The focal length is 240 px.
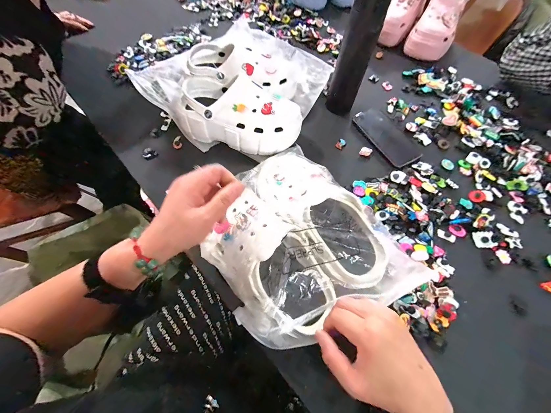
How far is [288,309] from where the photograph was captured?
0.282 m

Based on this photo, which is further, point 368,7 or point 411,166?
point 411,166

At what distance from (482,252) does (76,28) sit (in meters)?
1.095

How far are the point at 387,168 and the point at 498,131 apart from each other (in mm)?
288

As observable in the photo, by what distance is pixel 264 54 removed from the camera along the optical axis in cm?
52.2

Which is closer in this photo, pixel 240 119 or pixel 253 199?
pixel 253 199

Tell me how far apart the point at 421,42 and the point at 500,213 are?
0.484 meters

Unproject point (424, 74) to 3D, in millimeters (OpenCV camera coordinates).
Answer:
(389, -345, 621)

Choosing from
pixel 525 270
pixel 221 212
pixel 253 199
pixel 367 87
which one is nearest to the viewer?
pixel 221 212

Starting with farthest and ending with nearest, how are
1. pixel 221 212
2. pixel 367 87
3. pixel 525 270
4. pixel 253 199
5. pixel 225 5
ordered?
1. pixel 225 5
2. pixel 367 87
3. pixel 525 270
4. pixel 253 199
5. pixel 221 212

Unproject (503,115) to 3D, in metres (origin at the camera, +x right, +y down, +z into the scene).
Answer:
(0.549, -0.218, 0.573)

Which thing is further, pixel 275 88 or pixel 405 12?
pixel 405 12

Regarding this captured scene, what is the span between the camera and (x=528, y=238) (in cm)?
43.8

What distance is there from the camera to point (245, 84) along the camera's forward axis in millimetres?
438

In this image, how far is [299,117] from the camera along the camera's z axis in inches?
18.81

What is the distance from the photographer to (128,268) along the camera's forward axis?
0.871 ft

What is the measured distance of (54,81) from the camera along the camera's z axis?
0.467 m

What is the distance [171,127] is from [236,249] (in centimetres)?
35.2

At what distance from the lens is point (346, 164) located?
50.6 centimetres

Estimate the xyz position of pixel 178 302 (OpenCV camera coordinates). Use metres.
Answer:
(-0.219, 0.216, 0.537)

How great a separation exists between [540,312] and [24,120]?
1015 mm

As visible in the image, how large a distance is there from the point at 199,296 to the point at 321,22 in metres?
0.857

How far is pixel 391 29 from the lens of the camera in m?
0.649
